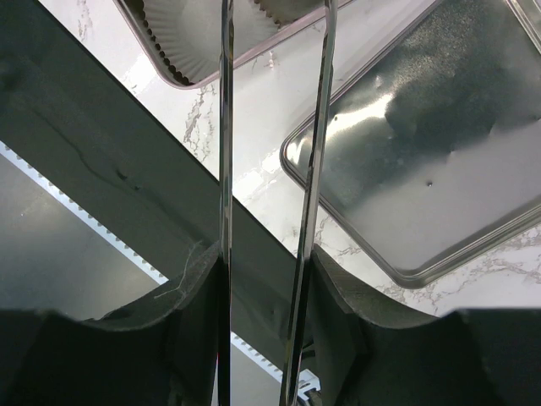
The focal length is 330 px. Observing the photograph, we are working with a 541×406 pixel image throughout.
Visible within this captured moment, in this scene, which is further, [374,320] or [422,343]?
[374,320]

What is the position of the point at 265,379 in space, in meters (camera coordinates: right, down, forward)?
(-0.004, 0.210, 0.394)

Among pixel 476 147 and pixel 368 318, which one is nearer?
pixel 368 318

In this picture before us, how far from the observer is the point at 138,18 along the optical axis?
20.0cm

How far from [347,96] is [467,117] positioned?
0.090 meters

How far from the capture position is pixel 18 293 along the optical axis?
0.359 m

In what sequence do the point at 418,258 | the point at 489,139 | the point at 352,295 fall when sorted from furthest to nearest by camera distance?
the point at 418,258 → the point at 489,139 → the point at 352,295

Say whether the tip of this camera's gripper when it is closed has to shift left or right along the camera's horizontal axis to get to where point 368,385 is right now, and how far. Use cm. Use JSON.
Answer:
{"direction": "right", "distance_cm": 2.1}

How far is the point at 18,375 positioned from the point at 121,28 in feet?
0.859

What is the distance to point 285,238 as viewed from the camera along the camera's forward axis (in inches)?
11.93

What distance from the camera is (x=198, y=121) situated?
26.1 cm

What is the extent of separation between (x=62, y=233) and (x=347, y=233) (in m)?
0.271

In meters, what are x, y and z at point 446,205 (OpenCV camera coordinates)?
(0.148, 0.002, 0.273)

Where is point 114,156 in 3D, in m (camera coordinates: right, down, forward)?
(-0.130, -0.039, 0.277)

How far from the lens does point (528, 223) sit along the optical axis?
0.268m

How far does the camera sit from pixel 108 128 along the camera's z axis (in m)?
0.267

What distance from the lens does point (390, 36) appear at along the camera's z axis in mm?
221

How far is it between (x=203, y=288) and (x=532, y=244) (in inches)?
12.16

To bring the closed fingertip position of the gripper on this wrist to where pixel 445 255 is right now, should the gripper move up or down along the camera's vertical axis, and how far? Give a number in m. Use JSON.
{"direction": "down", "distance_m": 0.025}

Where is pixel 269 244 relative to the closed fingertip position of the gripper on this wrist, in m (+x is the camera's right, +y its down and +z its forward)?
(0.002, 0.017, 0.158)

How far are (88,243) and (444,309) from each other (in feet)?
1.169

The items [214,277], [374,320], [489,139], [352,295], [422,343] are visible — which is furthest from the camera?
[489,139]

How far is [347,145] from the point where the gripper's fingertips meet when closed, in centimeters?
14.1

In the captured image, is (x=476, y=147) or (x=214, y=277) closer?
(x=214, y=277)

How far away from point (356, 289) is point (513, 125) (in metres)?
0.229

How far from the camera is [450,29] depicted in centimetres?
21.6

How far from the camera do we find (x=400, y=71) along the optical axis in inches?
9.05
